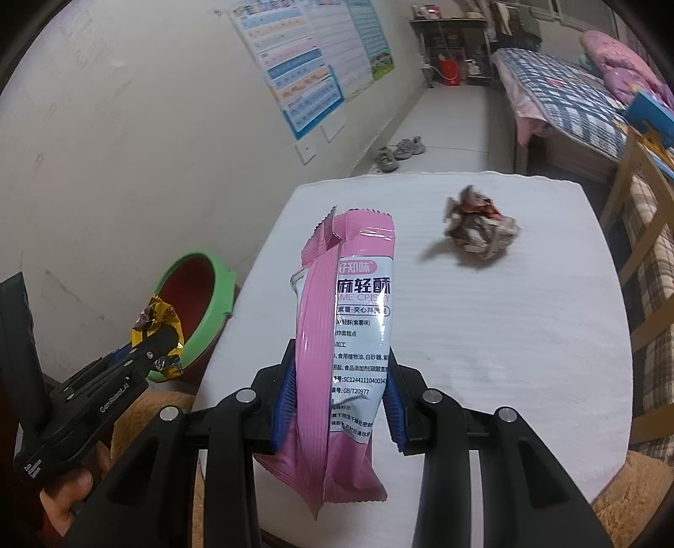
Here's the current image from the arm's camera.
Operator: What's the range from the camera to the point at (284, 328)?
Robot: 32.4 cm
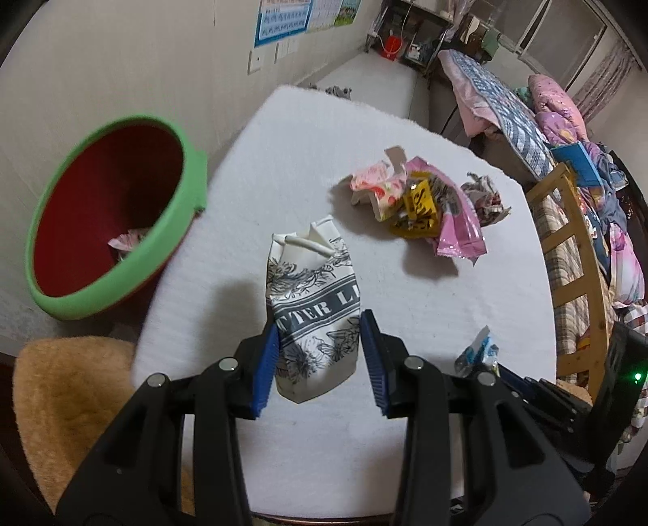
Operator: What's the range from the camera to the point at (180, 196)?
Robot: 17.8 cm
